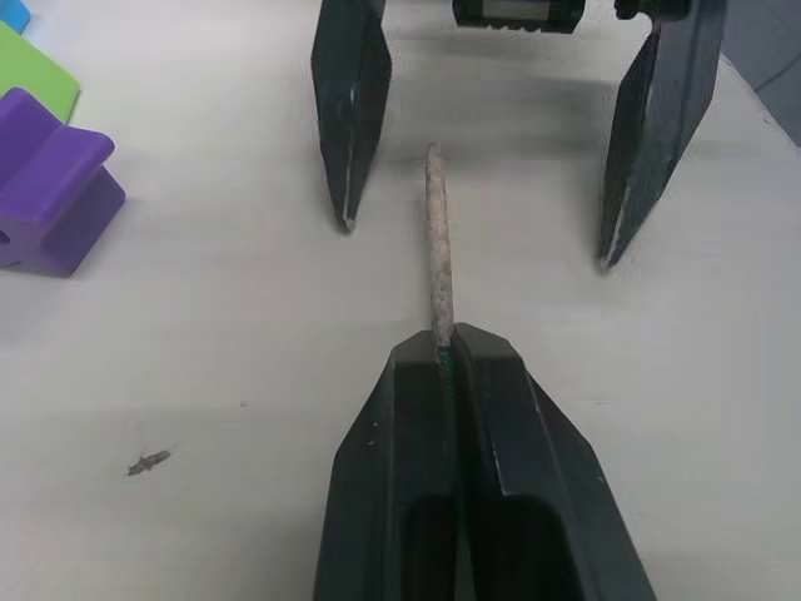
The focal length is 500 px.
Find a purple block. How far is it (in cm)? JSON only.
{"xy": [59, 194], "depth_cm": 10.6}
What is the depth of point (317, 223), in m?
0.12
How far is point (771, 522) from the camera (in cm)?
8.1
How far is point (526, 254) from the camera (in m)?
0.12
